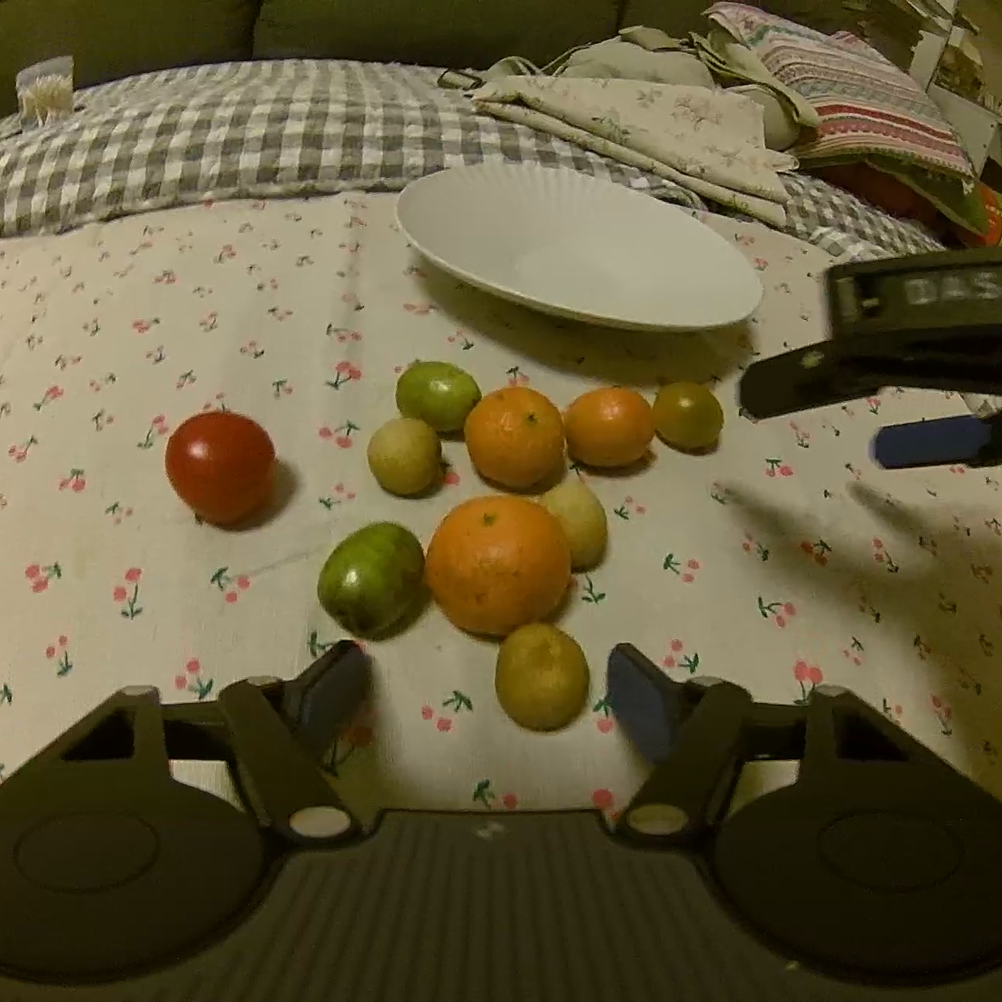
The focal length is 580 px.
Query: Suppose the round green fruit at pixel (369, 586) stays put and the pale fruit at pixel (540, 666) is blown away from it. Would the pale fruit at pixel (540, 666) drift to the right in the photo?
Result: yes
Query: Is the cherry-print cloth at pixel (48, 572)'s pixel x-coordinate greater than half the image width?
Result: no
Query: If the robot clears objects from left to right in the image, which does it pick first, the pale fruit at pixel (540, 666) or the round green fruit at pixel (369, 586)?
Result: the round green fruit
